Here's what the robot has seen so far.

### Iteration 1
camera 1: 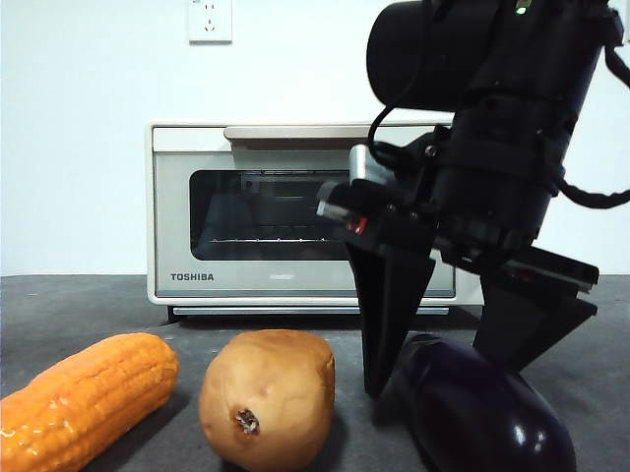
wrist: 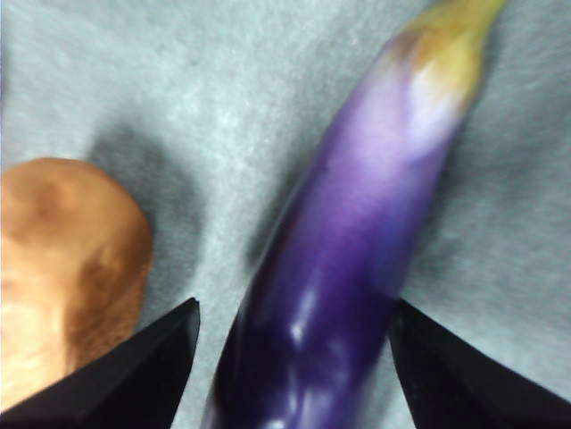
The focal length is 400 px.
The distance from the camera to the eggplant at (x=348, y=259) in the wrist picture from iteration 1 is 9.0 centimeters.
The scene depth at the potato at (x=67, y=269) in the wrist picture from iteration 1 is 10.5 centimeters.

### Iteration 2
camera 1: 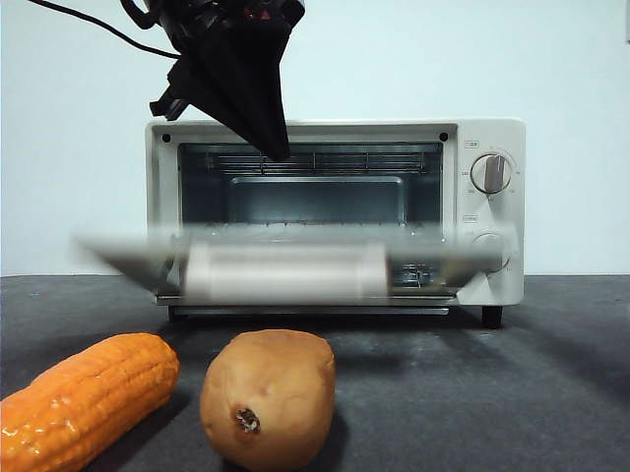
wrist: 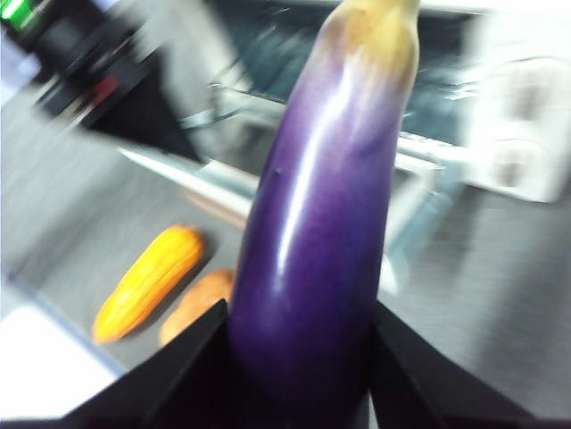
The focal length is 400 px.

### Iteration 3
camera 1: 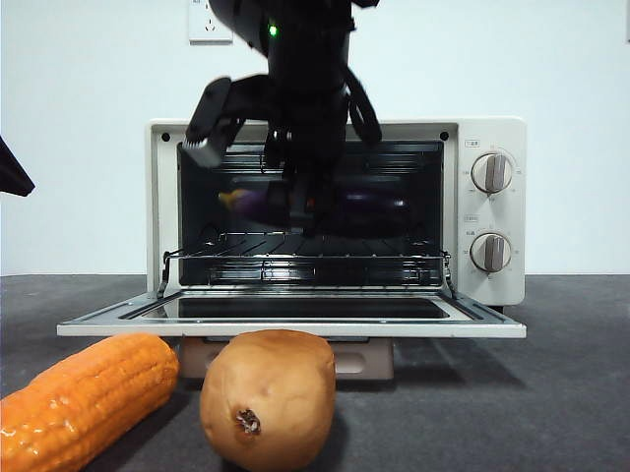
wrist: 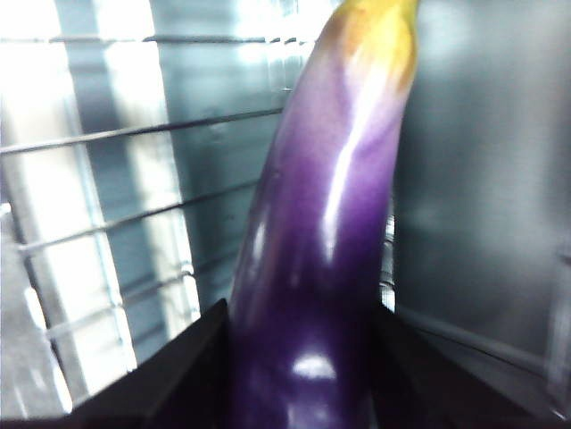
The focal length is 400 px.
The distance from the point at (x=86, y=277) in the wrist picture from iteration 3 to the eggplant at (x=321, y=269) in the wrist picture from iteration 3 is 13.2 centimeters.
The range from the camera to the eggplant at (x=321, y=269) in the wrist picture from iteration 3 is 8.9 centimeters.
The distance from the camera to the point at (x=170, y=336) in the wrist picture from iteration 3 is 21.2 centimeters.
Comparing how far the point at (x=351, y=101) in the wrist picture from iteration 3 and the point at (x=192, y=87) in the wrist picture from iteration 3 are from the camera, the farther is the point at (x=192, y=87) in the wrist picture from iteration 3.
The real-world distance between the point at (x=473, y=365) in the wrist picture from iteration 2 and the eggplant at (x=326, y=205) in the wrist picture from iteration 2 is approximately 28.9 centimeters.
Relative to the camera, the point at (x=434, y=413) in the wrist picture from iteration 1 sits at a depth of 8.9 centimeters.
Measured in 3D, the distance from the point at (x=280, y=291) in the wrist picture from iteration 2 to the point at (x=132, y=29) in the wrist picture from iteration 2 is 25.4 centimeters.
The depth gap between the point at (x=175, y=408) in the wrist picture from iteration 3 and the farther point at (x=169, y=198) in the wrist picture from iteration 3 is 12.1 centimeters.
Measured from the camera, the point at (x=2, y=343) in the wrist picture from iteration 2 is 43.7 centimeters away.
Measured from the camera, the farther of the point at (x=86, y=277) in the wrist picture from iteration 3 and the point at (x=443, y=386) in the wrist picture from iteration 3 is the point at (x=86, y=277) in the wrist picture from iteration 3.
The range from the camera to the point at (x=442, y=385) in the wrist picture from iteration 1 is 8.4 centimeters.
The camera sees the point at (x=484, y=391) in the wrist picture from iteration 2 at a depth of 7.2 centimeters.
